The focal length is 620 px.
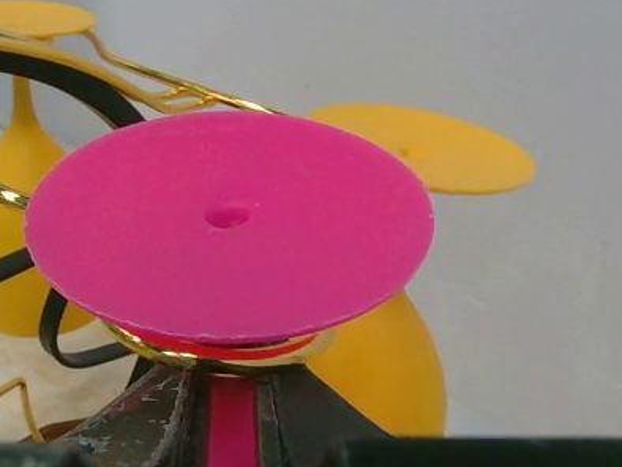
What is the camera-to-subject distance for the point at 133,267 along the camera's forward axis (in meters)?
0.099

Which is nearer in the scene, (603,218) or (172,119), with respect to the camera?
(172,119)

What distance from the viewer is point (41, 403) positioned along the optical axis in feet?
1.318

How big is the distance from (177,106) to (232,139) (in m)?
0.123

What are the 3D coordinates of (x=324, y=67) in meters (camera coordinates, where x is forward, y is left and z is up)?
(0.464, -0.009, 0.123)

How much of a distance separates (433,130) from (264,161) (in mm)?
119

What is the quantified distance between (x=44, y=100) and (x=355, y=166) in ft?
2.266

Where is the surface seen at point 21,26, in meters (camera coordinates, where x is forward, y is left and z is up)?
(0.268, 0.130, 0.094)

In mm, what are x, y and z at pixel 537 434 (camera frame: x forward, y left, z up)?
(444, -158, -141)

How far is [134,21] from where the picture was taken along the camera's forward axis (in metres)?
0.579

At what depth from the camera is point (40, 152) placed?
12.09 inches

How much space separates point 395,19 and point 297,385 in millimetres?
363

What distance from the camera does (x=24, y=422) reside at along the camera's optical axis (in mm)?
387

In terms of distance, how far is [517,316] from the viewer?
0.431 meters

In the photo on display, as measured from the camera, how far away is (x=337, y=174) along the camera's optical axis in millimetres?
125

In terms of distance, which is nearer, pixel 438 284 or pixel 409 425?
pixel 409 425

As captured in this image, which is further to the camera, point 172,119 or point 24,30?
point 24,30

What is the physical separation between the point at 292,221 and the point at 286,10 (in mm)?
393

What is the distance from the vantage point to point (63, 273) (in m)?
0.096

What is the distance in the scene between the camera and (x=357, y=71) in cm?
44.8

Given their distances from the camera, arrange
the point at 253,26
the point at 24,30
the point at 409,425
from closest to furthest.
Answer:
the point at 409,425
the point at 24,30
the point at 253,26

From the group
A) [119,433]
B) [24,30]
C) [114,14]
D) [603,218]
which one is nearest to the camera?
[119,433]
